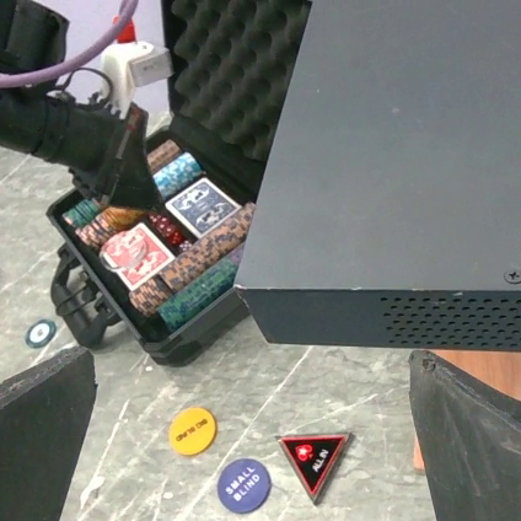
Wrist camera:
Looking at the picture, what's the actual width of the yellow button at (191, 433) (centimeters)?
4.9 cm
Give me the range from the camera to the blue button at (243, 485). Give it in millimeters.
475 mm
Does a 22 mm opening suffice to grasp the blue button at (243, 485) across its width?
no
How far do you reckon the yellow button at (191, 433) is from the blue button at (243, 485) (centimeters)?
7.8 cm
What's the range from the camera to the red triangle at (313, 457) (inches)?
18.5 in
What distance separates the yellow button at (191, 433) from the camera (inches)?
20.5 in
